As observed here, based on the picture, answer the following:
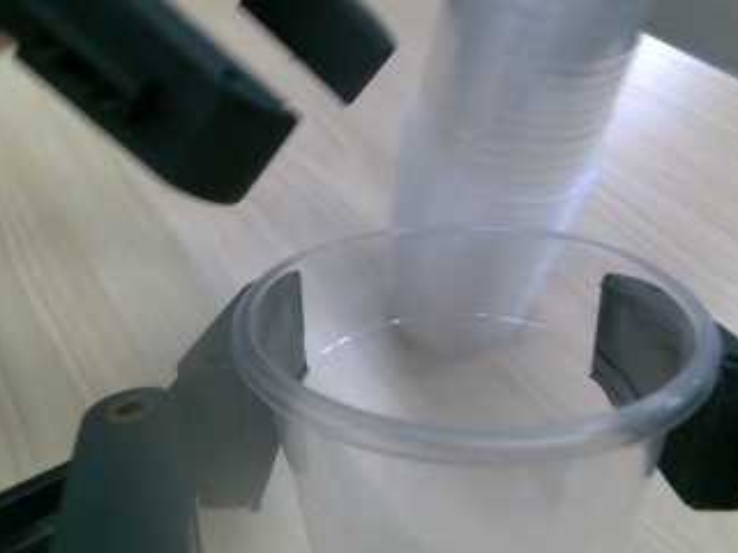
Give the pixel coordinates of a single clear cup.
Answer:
(473, 381)

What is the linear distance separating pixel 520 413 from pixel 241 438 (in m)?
0.152

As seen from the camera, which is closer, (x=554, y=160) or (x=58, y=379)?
(x=554, y=160)

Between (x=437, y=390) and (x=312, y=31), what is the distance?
0.141m

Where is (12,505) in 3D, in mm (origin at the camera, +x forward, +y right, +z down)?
(64, -43, 28)

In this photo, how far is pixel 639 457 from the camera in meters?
0.068

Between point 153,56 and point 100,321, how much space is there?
0.180 metres

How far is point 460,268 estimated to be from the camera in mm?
166

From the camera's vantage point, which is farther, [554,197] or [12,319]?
[12,319]

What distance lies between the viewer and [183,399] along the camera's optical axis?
7.5 cm

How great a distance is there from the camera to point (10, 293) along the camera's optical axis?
0.758 ft

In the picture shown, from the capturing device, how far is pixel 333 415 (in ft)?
0.213

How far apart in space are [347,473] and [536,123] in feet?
0.360

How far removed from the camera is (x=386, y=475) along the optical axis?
66 millimetres

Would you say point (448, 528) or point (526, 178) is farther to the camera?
point (526, 178)

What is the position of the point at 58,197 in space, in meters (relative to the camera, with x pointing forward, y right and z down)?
(0.271, -0.160, -0.041)

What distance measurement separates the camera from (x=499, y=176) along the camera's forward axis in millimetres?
149

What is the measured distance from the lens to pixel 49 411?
19.7 cm
